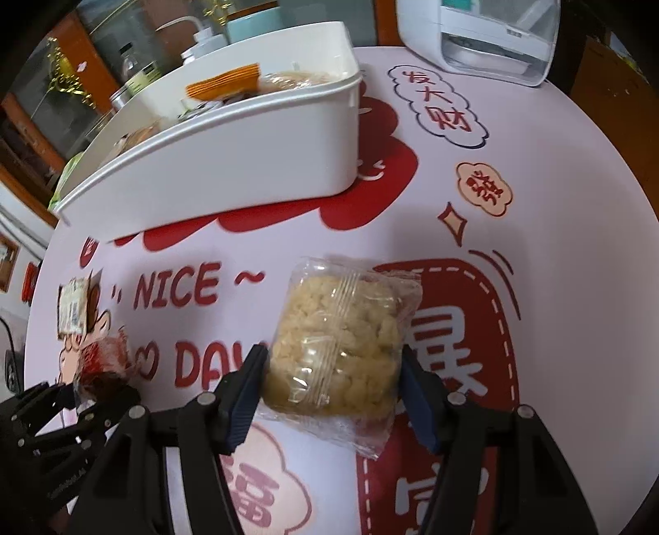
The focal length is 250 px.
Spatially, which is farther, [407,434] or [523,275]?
[523,275]

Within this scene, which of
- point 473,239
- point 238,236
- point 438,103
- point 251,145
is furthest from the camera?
point 438,103

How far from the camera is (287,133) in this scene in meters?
0.110

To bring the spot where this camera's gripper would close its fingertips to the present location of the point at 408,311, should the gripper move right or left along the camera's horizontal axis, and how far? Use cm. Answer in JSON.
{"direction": "right", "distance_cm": 3.5}

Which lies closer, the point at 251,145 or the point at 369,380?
the point at 369,380

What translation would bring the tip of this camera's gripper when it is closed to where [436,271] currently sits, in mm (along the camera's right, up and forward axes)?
(62, 43, 11)

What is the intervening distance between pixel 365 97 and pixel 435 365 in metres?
0.272

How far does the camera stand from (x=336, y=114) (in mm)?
102

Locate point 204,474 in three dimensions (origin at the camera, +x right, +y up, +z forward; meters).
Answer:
(-0.031, -0.047, 0.043)

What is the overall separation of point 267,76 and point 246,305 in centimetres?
17.6

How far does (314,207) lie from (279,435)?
146mm

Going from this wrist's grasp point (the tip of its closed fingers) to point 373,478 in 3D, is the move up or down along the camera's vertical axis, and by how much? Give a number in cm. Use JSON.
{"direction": "down", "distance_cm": 6.7}

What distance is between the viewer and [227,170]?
0.134m

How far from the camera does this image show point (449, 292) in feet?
0.441

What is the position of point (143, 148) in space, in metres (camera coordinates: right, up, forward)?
(-0.110, 0.079, 0.101)

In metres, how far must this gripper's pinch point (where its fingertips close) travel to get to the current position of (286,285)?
0.049

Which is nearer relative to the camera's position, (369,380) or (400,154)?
(369,380)

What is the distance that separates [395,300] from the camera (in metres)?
0.110

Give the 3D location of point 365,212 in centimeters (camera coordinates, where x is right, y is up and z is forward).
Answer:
(2.3, 4.7, 16.2)

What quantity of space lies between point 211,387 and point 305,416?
74 mm

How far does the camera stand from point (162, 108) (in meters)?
0.254

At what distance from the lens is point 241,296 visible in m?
0.152

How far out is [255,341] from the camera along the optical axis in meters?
0.140

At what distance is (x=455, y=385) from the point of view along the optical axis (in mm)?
115

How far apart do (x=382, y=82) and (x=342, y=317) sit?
0.997 ft

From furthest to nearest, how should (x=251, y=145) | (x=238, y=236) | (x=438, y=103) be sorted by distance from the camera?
1. (x=438, y=103)
2. (x=238, y=236)
3. (x=251, y=145)

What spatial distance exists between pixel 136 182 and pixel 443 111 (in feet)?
0.947
